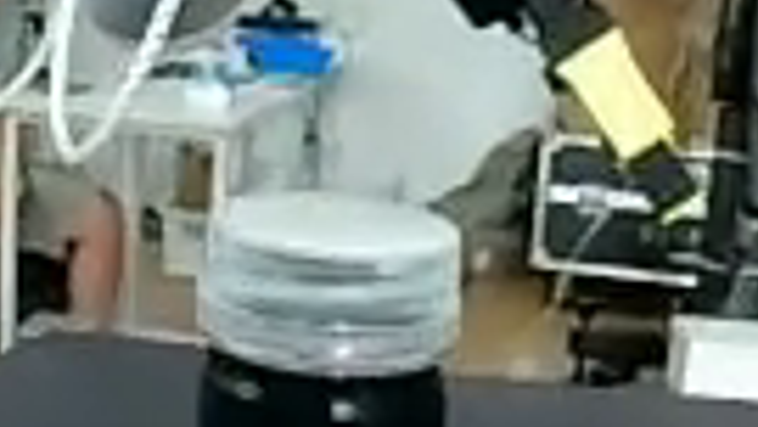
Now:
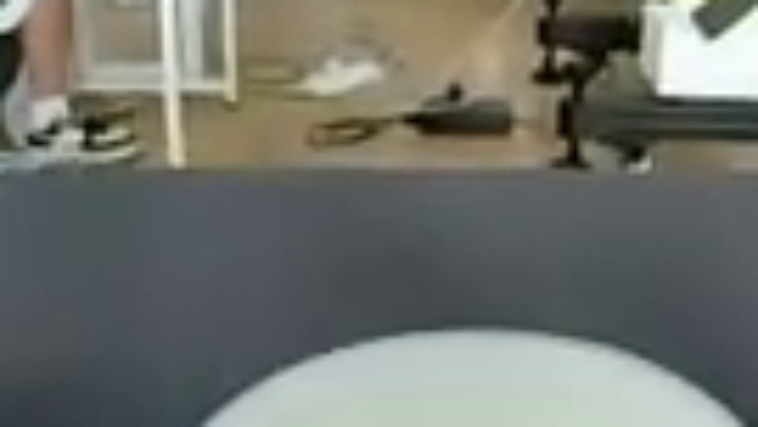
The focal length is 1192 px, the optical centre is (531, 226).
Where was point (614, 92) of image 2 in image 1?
[636, 392]
